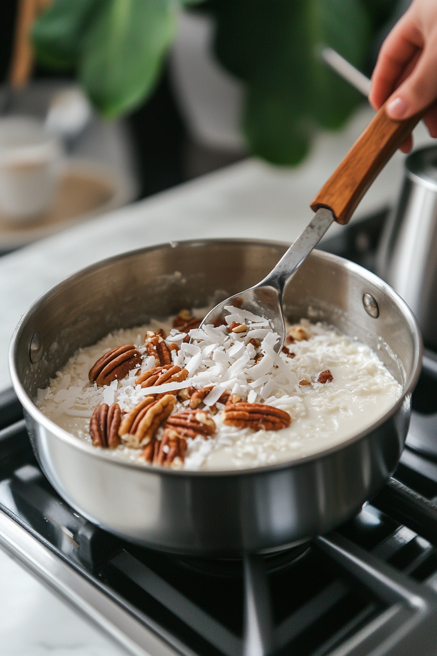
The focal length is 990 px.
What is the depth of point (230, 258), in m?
0.563
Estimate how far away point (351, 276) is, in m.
0.531
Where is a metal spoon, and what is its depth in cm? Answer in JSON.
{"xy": [326, 213], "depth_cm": 50.4}
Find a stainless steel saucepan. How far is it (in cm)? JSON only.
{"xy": [229, 492], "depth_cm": 39.8}
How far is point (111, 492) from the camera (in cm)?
40.9
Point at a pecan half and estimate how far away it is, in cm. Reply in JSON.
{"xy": [255, 417], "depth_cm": 47.2}
